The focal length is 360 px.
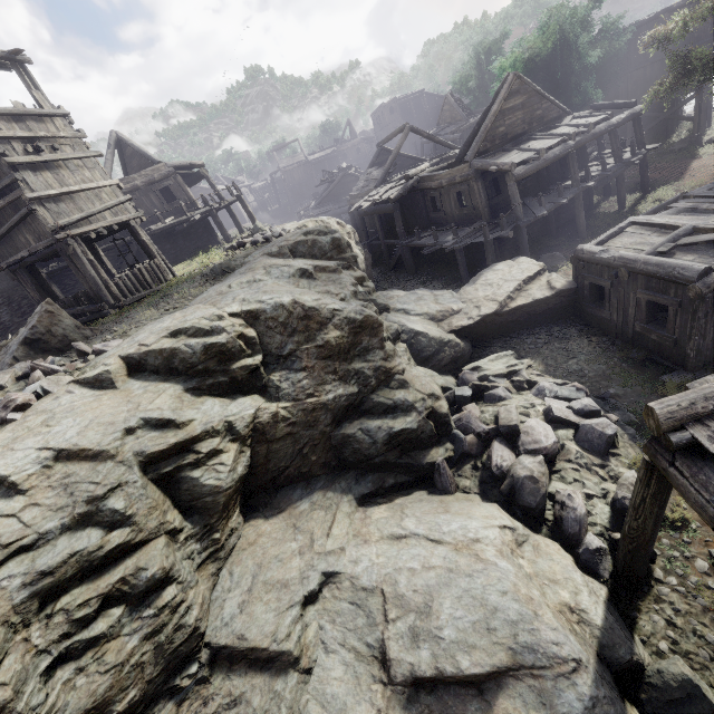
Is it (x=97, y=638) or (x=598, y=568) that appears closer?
(x=97, y=638)

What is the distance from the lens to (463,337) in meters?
14.3

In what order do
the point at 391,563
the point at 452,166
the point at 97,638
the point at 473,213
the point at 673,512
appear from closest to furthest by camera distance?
the point at 97,638, the point at 391,563, the point at 673,512, the point at 473,213, the point at 452,166

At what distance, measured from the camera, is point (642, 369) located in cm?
1110

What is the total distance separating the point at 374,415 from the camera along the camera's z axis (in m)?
9.17

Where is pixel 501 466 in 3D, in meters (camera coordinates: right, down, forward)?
(3.41, 2.60, 8.44)

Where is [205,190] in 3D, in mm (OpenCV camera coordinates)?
(-23170, -25564, 54719)

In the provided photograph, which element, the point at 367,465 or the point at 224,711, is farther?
the point at 367,465

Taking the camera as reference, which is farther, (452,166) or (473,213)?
(452,166)

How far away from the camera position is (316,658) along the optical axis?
6.11 m

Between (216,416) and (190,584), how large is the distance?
2.76 m

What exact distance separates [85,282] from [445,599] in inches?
574

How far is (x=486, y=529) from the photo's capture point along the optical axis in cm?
713

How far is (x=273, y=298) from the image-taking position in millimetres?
8492

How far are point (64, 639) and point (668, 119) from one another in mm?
47023

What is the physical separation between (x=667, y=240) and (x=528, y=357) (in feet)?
17.6

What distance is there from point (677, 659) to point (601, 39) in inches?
1554

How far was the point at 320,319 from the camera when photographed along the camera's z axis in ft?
28.3

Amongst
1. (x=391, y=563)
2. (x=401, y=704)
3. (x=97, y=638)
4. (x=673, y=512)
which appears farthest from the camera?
(x=673, y=512)

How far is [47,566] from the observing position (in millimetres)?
4602

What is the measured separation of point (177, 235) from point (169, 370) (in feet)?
62.7

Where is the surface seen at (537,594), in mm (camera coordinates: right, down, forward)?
(2953, 3886, 5852)

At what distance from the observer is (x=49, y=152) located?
1213cm
